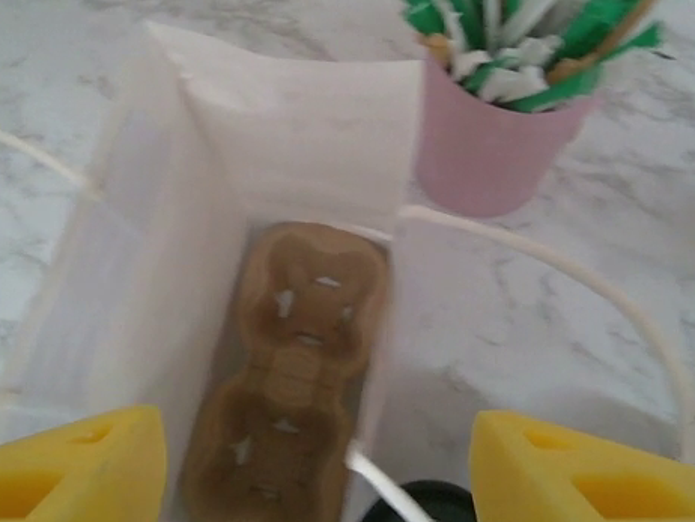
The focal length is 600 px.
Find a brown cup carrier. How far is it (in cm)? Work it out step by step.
Location: (285, 399)
Endpoints: (213, 374), (357, 406)
Size in pixels = √((357 - 213)² + (406 - 374)²) = 148 px
True size ≈ 10.3 cm
Distance from the camera = focal length × true size / size in pixels = 600 × 10.3 / 148 = 41.8 cm
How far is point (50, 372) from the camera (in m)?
0.21
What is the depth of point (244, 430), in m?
0.42
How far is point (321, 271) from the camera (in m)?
0.45
